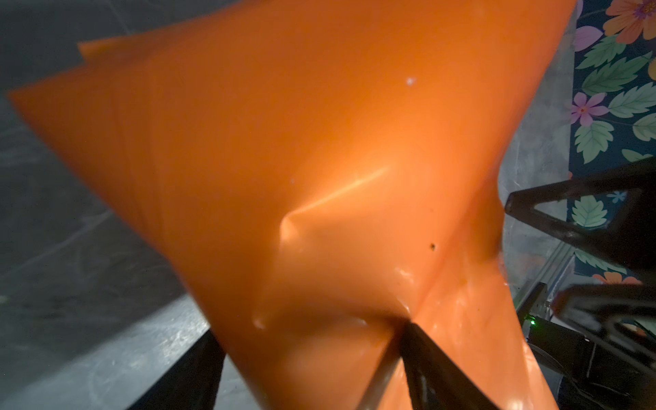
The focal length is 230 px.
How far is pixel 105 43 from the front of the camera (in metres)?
0.079

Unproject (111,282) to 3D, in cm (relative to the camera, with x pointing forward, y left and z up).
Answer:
(8.9, 8.0, -2.8)

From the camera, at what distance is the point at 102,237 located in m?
0.086

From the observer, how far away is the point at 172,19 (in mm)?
87

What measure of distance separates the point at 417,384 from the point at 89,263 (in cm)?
12.7

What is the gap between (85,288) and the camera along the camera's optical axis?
0.279ft

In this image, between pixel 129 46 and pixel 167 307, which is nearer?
pixel 129 46

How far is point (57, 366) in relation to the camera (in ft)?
0.275

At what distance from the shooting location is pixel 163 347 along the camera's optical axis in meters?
0.101

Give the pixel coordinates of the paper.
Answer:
(283, 142)

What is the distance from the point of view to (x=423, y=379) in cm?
7.7

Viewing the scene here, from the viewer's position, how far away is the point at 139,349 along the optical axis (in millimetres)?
96

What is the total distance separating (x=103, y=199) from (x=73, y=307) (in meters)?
0.040

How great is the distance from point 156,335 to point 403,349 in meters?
0.104

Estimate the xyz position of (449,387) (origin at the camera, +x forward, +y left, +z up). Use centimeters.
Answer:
(6.3, -3.6, -4.7)

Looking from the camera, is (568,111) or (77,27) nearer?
(77,27)

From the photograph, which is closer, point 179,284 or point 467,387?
point 467,387

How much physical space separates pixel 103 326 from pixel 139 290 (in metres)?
0.017
